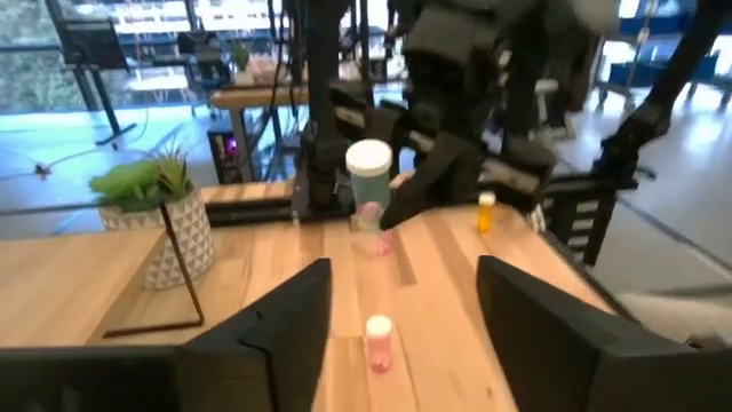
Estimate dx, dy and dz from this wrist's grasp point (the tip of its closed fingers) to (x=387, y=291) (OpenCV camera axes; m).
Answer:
(0.014, 0.096, 0.412)

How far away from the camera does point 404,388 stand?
386 millimetres

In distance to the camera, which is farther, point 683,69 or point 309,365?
point 683,69

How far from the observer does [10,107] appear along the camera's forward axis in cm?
365.2

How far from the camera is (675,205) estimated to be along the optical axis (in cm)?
232.7

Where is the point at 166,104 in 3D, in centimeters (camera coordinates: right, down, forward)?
(-196.8, -101.4, 355.8)

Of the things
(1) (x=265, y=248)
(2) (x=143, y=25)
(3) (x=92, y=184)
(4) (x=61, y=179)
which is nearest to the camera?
(3) (x=92, y=184)

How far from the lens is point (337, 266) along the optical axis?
576mm

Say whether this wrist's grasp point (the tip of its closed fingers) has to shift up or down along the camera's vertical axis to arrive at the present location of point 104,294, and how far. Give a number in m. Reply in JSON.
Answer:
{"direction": "down", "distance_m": 0.052}

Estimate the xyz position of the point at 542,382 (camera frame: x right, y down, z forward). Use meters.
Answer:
(0.033, 0.033, 0.070)

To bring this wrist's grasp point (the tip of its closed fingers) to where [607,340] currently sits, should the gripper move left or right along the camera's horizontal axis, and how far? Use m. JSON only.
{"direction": "right", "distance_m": 0.028}

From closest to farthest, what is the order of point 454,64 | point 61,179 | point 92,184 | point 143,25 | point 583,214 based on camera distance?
point 454,64
point 92,184
point 583,214
point 61,179
point 143,25

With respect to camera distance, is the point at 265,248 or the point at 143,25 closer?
the point at 265,248

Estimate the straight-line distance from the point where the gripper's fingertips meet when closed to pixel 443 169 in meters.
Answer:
0.157

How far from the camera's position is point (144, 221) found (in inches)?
18.89

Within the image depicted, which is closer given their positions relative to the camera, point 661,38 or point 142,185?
point 142,185

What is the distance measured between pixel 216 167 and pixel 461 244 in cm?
217.9

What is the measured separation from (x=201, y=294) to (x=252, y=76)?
5.440ft

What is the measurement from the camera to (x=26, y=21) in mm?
3394

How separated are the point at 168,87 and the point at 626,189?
3.825 meters

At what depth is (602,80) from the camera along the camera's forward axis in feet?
11.997

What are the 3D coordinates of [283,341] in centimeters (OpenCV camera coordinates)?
(-1.5, 2.2, 6.2)

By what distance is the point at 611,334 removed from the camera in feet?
0.200

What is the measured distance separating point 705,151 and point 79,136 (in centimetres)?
561.8

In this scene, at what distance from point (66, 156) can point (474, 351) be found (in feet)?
12.767

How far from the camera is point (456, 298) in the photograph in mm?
505

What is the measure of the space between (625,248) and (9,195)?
3.983 m
